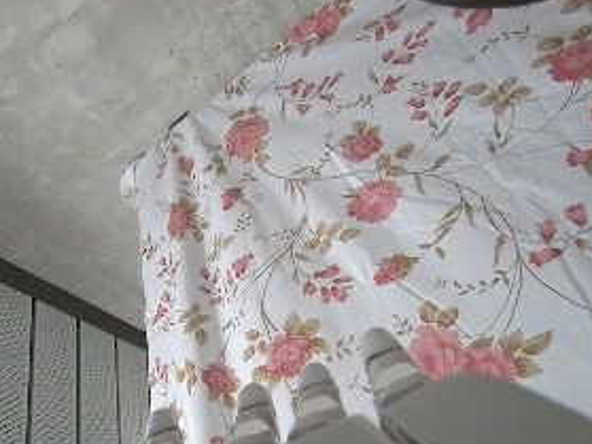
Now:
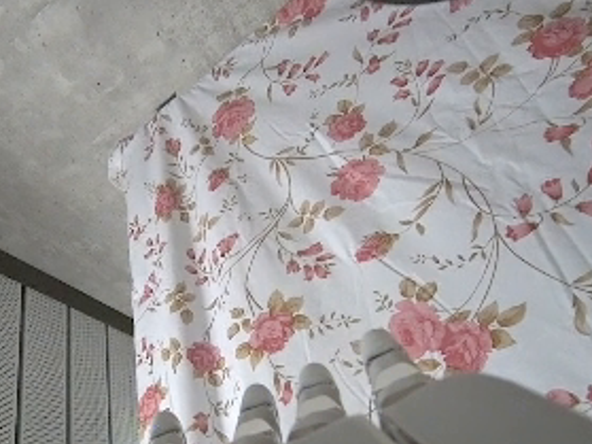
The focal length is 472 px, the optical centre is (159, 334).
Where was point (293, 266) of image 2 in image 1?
[310, 288]
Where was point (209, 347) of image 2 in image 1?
[224, 368]
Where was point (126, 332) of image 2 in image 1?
[135, 345]
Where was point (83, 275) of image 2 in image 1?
[94, 288]
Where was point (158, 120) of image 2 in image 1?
[170, 137]
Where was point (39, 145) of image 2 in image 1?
[51, 161]
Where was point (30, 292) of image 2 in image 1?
[40, 304]
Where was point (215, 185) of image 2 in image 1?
[229, 205]
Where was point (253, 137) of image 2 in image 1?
[267, 156]
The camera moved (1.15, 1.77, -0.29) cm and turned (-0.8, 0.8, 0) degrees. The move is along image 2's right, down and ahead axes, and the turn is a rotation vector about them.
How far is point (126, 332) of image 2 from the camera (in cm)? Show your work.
Same point in image 1: (135, 345)
Lens distortion: small
Without the rotation = (135, 345) rotated by (0.8, -0.8, 0) degrees = (128, 338)
Disparity in y = 338 − 332 = 6 px, too small to triangulate
Estimated depth ≈ 183.4 cm
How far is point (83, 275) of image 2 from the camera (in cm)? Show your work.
Same point in image 1: (94, 288)
Lens distortion: small
Without the rotation = (94, 288) rotated by (0.8, -0.8, 0) degrees = (87, 281)
Disparity in y = 281 − 275 = 6 px, too small to triangulate
Estimated depth ≈ 163.4 cm
